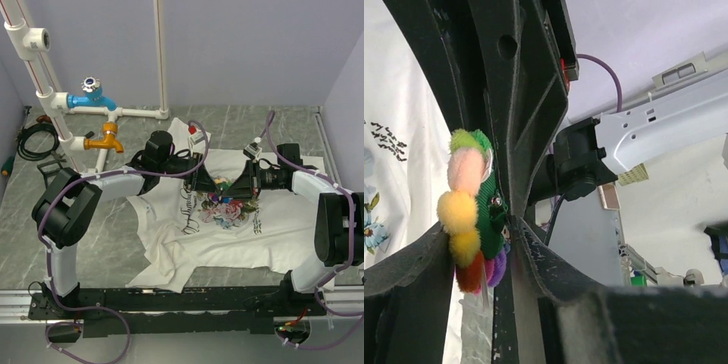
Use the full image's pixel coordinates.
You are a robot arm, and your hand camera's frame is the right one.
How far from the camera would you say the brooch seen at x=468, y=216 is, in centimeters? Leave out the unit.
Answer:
11.4
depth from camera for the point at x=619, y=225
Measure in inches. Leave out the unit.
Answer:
37.4
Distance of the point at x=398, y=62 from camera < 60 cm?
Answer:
yes
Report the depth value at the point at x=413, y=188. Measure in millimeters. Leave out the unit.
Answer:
316
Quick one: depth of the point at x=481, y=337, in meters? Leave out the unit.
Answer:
0.350
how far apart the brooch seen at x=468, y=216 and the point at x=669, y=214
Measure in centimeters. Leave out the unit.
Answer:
215.8
